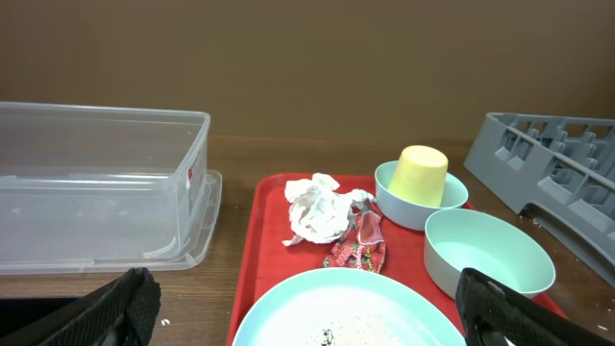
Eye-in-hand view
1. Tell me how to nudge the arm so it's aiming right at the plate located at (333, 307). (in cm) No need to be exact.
The sideways and vertical offset from the gripper's axis to the plate located at (333, 307) is 2 centimeters to the right and 16 centimeters down.
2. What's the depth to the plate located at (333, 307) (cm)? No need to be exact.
From the lens, the plate located at (333, 307) is about 28 centimeters away.
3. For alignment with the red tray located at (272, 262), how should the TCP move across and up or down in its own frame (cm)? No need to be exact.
Aligning the claw with the red tray located at (272, 262) in the gripper frame takes 4 centimeters to the left and 16 centimeters down.
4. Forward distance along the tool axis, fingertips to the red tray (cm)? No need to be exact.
The remaining forward travel before the fingers are even with the red tray is 19 centimeters.
